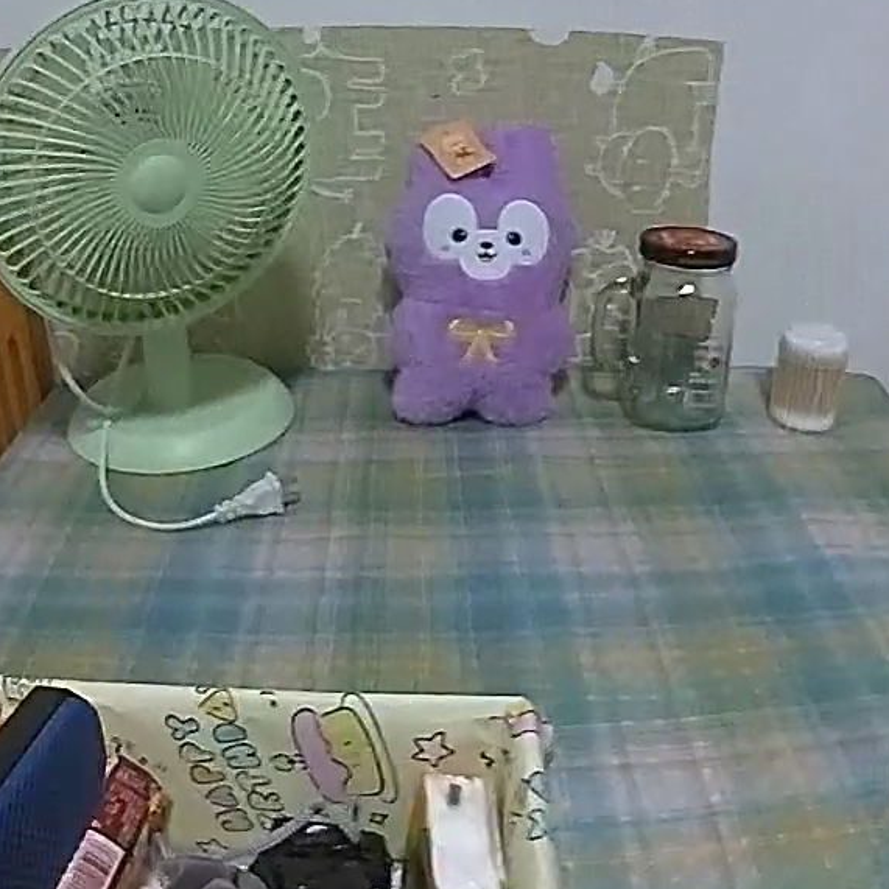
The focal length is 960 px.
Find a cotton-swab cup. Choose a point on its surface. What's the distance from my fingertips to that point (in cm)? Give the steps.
Where the fingertips would meet: pixel (493, 673), depth ~ 13.1 cm
Cotton-swab cup: pixel (808, 379), depth ~ 70.1 cm
Ahead = object depth - fingertip depth = 70.1 - 13.1 = 57.0 cm
Right of the fingertips ~ 23.8 cm
Down from the fingertips ~ -6.9 cm
Straight-line distance = sqrt(ahead**2 + right**2 + down**2) = sqrt(57.0**2 + 23.8**2 + (-6.9)**2) = 62.2 cm
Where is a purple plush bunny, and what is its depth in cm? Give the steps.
Location: (481, 301)
Edge pixels: (481, 133), (481, 421)
Apparent span = 421 - 133 = 288 px
Real span ~ 21.6 cm
Depth = focal length * real span / apparent span = 960 * 21.6 / 288 = 72.0 cm
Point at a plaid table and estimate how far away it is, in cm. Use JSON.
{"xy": [720, 659], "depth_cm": 47.7}
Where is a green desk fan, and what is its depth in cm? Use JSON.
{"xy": [148, 223], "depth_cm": 51.8}
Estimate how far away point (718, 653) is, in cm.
48.0
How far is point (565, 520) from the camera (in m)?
0.597
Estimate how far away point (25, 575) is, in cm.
51.8
